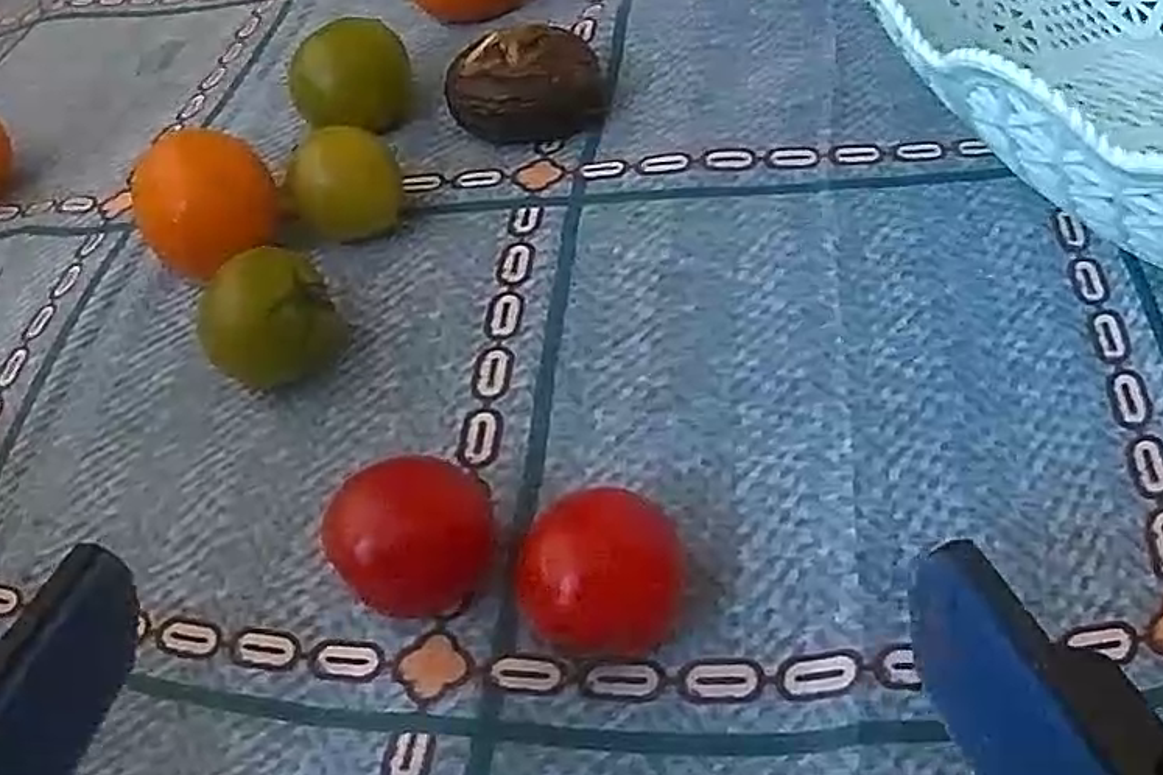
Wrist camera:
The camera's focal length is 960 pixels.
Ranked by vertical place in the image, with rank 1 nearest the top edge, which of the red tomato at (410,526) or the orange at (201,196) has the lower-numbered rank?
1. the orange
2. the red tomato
1

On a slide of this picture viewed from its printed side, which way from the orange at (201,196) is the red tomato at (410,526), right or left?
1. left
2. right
2

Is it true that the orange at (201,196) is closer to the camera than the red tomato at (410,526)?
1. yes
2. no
2

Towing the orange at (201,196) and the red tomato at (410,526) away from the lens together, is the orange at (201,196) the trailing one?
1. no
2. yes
1

